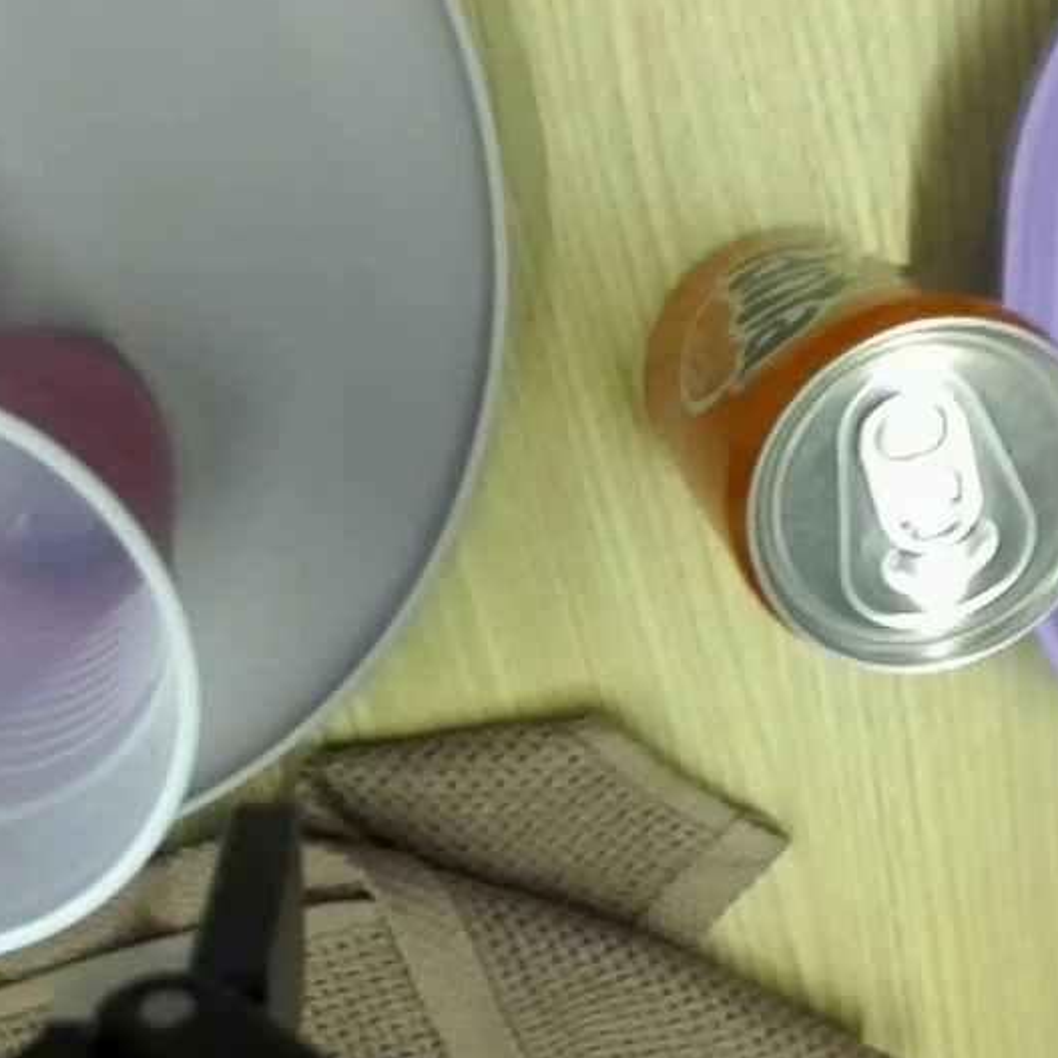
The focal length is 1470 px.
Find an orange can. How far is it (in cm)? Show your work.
Location: (876, 422)
Opposite edges: (791, 629), (936, 293)
Apparent span = √((936 - 791)² + (629 - 293)²) = 366 px
Actual span ≈ 5.2 cm
Depth = focal length × actual span / apparent span = 1470 × 5.2 / 366 = 20.9 cm
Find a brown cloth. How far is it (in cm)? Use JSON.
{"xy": [529, 870], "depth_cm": 34.7}
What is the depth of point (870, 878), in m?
0.36
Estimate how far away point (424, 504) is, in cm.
31.4
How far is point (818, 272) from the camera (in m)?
0.24
